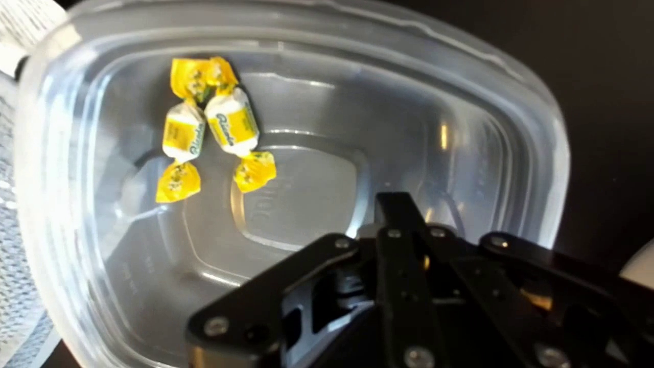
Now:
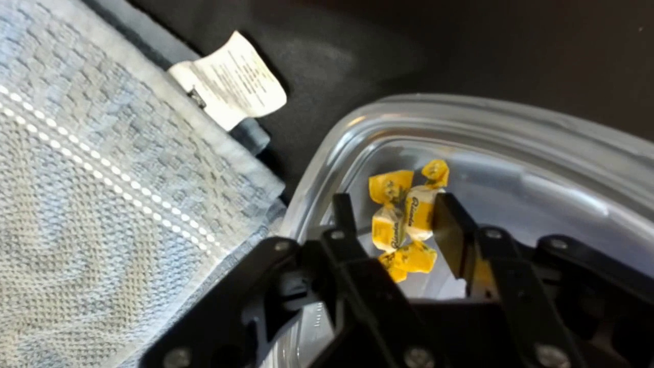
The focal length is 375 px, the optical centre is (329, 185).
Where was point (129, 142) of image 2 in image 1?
out of view
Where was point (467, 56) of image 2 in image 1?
out of view
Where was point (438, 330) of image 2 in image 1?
on the gripper
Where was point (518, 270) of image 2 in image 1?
on the gripper
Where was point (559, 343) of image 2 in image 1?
on the gripper
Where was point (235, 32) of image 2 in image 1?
out of view
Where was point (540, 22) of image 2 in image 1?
out of view
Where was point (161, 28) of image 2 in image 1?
out of view
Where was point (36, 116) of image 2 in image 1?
out of view
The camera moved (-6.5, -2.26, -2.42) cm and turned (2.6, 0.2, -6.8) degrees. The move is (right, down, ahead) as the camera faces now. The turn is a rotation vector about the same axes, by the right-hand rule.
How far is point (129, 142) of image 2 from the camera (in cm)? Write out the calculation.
Same point in image 1: out of view, so can't triangulate
Depth by eye ≈ 17.0 cm
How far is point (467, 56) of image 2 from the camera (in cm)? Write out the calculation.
Same point in image 1: out of view, so can't triangulate
Depth by eye ≈ 16.3 cm
